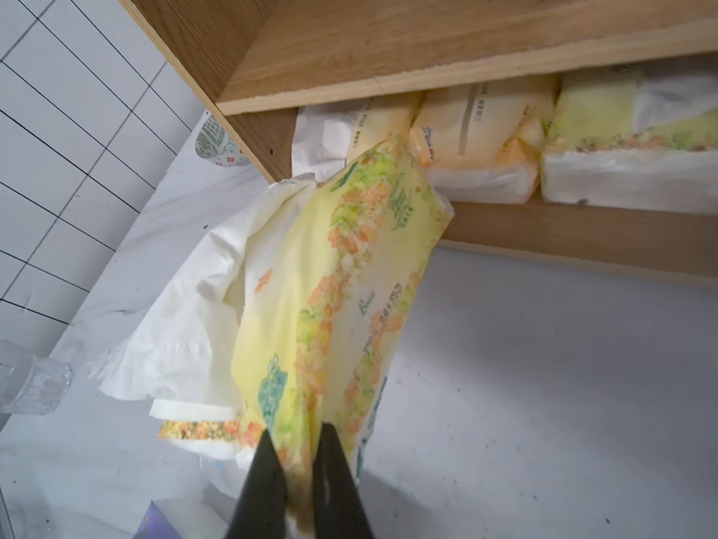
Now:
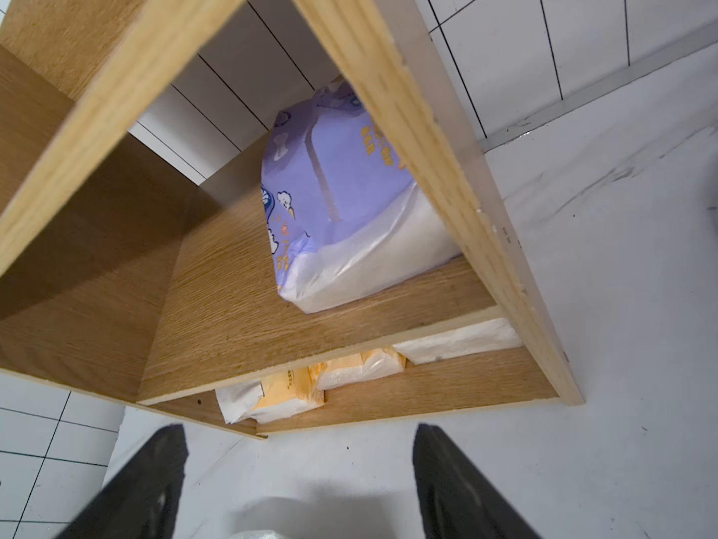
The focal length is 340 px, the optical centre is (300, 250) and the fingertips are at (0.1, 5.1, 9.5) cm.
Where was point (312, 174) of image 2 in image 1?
out of view
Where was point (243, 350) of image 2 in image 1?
[393, 51]
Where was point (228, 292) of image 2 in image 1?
out of view
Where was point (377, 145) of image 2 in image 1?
out of view
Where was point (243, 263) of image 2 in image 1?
out of view
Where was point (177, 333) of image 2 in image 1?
[285, 41]
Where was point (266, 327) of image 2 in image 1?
[442, 26]
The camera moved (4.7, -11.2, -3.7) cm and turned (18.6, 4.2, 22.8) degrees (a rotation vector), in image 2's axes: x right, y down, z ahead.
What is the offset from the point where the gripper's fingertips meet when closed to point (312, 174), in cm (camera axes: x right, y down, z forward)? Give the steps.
Same point in image 1: out of view, so can't triangulate
Estimated depth ≈ 18.6 cm
Right of the camera ≈ 0.6 cm
Down from the camera ≈ -3.9 cm
From the fingertips = (right, down, depth) − fingertips = (0.6, -3.9, 18.6) − (0.1, 5.1, 9.5) = (0.5, -9.0, 9.1) cm
Between the fingers? no
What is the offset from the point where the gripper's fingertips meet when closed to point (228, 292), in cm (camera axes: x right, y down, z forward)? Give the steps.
Same point in image 1: out of view, so can't triangulate
Estimated depth ≈ 29.4 cm
Right of the camera ≈ -6.2 cm
Down from the camera ≈ 3.4 cm
From the fingertips = (right, down, depth) − fingertips = (-6.2, 3.4, 29.4) − (0.1, 5.1, 9.5) = (-6.3, -1.7, 19.9) cm
Between the fingers? no
